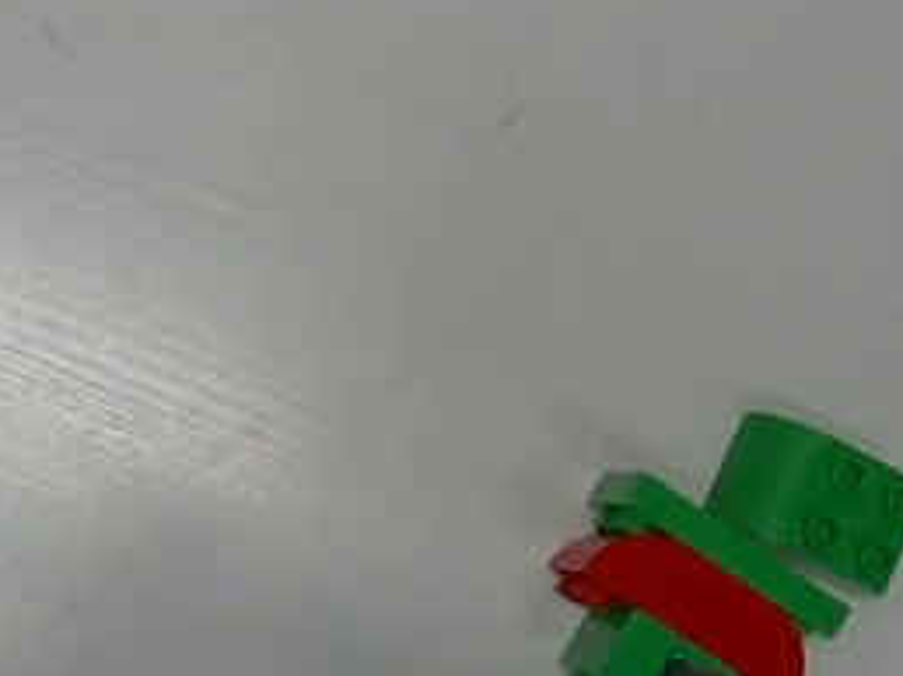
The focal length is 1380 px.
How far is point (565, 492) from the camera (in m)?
0.36
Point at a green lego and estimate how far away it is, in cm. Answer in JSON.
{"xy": [792, 485], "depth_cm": 34.6}
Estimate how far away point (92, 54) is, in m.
0.34
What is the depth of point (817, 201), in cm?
36.5
